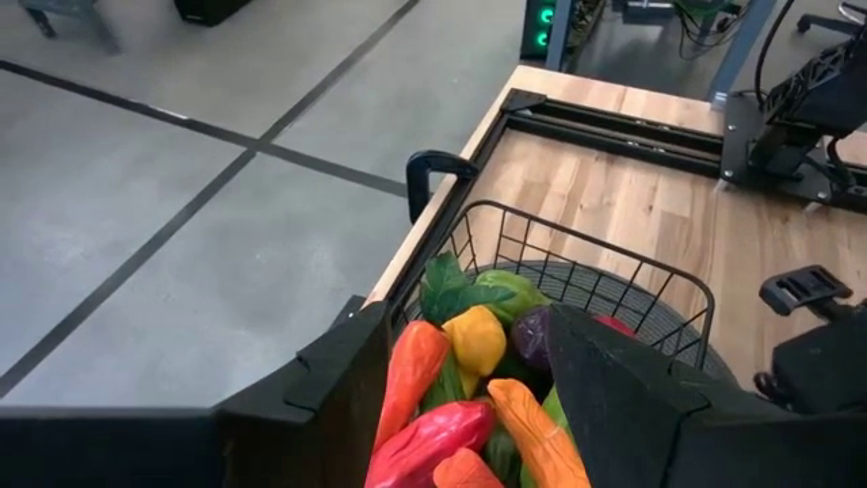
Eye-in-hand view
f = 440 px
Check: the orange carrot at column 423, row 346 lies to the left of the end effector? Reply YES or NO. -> YES.
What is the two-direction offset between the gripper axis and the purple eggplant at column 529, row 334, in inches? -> Right by 2.6in, down by 5.5in.
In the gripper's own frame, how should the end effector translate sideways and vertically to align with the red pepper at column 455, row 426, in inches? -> Right by 0.1in, down by 5.7in.
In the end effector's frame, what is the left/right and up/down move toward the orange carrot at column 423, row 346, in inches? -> Left by 0.8in, down by 5.0in.
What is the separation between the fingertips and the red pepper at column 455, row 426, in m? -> 0.192m.
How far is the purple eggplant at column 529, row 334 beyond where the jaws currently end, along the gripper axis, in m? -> 0.226m.
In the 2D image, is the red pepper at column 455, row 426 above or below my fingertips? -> Below.
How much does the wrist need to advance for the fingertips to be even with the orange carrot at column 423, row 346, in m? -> 0.189m.
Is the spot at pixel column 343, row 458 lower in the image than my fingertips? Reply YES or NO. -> YES.
